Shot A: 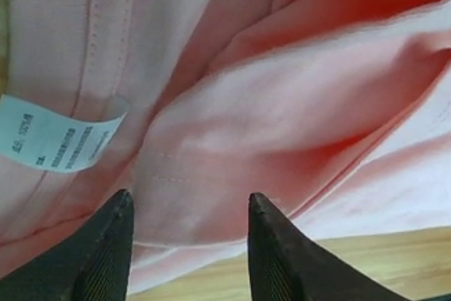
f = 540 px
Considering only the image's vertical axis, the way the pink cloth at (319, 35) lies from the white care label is up.
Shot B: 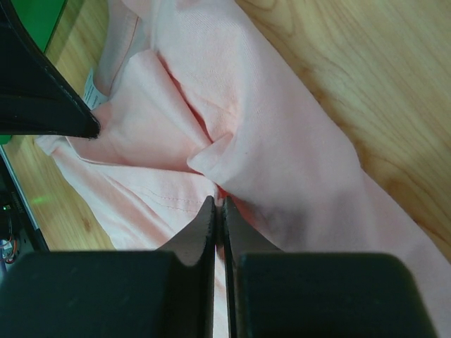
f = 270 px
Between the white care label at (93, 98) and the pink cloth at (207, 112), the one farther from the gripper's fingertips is the white care label.
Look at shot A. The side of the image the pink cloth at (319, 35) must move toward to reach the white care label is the left.
